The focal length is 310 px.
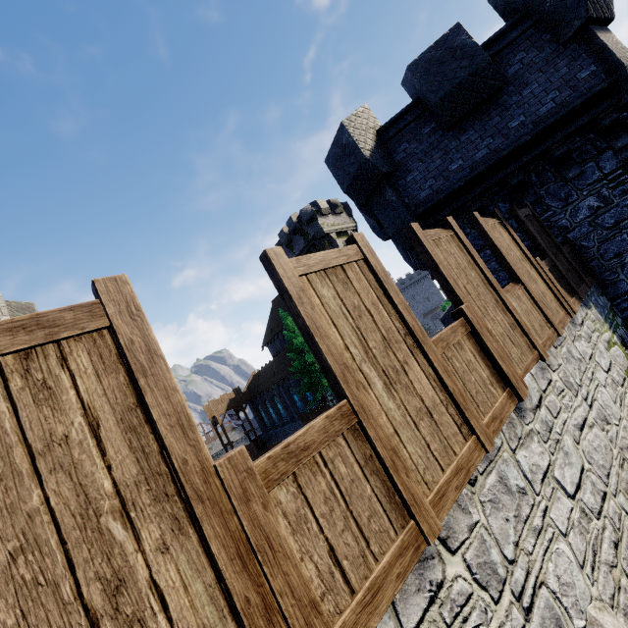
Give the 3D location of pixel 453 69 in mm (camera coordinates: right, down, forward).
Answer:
(3206, -5613, 7199)

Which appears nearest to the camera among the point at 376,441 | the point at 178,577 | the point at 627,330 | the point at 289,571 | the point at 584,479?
the point at 178,577

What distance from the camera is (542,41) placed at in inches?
276

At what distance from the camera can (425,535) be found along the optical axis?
194 centimetres

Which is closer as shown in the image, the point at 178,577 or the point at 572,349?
the point at 178,577

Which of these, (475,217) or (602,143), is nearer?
(475,217)

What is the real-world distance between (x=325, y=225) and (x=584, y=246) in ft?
94.6

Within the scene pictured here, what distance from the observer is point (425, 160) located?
7953mm

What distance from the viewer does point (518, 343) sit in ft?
12.5

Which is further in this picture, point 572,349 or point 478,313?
point 572,349

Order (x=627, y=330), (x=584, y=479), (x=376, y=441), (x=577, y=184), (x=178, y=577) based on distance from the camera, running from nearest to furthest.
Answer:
1. (x=178, y=577)
2. (x=376, y=441)
3. (x=584, y=479)
4. (x=627, y=330)
5. (x=577, y=184)

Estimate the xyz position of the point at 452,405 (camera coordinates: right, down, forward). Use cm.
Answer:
(118, 78, 268)

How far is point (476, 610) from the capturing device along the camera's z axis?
1.95m

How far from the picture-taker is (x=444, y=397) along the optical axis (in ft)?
8.74

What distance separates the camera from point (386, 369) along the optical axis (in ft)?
8.07

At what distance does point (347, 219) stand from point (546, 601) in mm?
37400

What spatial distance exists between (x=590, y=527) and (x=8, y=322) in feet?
15.3

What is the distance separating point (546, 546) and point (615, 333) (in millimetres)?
5636

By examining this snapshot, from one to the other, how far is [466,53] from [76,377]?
9536mm

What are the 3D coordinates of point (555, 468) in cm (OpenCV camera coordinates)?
(237, 151, 307)

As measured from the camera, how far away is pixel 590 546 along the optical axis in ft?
9.23

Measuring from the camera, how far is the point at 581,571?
260 centimetres

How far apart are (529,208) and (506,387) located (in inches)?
213
